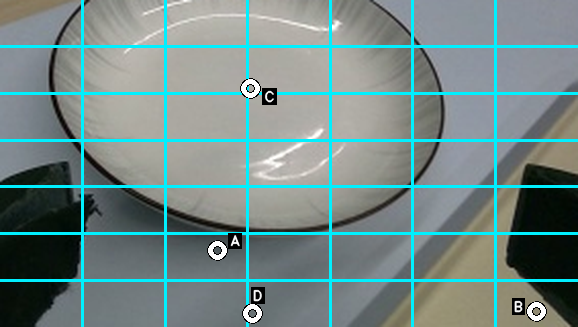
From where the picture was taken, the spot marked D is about 174 mm away.
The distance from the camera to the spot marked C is 241 mm.
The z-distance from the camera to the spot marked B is 194 mm.
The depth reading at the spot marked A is 187 mm.
